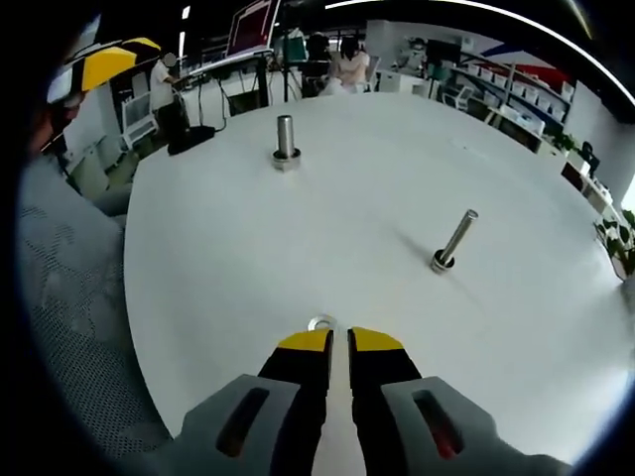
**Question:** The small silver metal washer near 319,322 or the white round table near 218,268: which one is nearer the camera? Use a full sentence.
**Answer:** From the camera's viewpoint, the closer of the small silver metal washer near 319,322 and the white round table near 218,268 is the small silver metal washer.

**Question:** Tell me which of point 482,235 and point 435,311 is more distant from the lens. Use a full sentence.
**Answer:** Seen from the camera, of point 482,235 and point 435,311 the further one is point 482,235.

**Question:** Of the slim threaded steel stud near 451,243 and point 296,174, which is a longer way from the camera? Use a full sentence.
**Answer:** Seen from the camera, of the slim threaded steel stud near 451,243 and point 296,174 the further one is point 296,174.

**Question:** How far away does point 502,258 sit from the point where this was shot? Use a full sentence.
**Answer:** The range from the camera to point 502,258 is 170 millimeters.

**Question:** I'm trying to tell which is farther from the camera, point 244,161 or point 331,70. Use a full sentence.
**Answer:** Of point 244,161 and point 331,70, the one farther from the camera is point 331,70.

